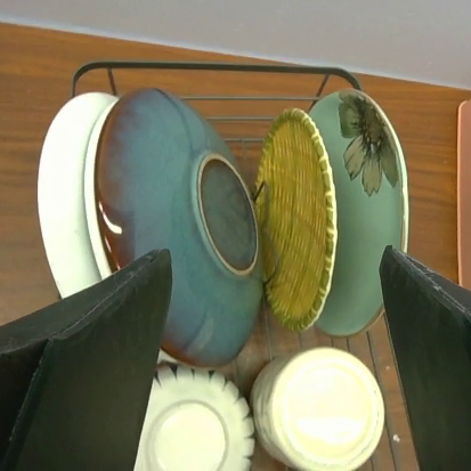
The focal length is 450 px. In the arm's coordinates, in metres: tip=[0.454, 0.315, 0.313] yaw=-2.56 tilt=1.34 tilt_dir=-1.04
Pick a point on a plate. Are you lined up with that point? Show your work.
Plate: pixel (363, 145)
Going straight down, the gripper lands at: (224, 345)
Error right in the image ≈ 0.096 m
Error up in the image ≈ 0.145 m
Image right, in the arm's axes = (cos(yaw), sin(yaw)) = (cos(-2.56), sin(-2.56)) = (-0.836, -0.549)
Image up, in the arm's axes = (-sin(yaw), cos(yaw)) = (0.549, -0.836)
Move = error right * image right + error up * image up = 0.096 * (-0.836, -0.549) + 0.145 * (0.549, -0.836) = (-0.001, -0.174) m
Goal = tip + move = (0.454, 0.315) + (-0.001, -0.174) = (0.453, 0.141) m
Length of the move = sqrt((-0.001)^2 + (-0.174)^2) = 0.174 m
Lined up (within 0.02 m)? 0.174 >= 0.02, so no
